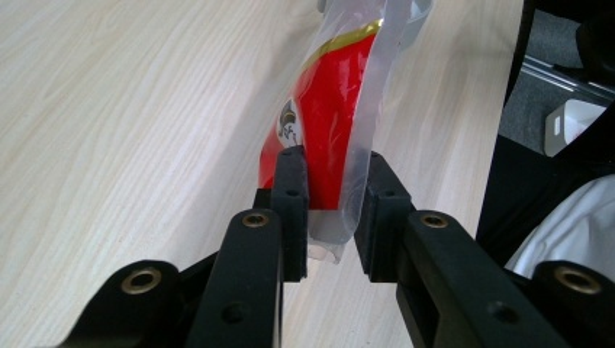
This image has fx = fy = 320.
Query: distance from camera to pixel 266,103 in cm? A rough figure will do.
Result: 32
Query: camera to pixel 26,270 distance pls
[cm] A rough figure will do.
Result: 25
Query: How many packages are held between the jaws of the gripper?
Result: One package
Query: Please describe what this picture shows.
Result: A black two-jawed gripper holds a red and clear plastic package with a gold band above a light wood-grain surface.
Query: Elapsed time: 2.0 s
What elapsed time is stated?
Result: 2.0 s
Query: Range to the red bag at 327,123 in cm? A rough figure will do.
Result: 10
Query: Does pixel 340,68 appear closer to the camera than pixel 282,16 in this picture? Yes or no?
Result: yes
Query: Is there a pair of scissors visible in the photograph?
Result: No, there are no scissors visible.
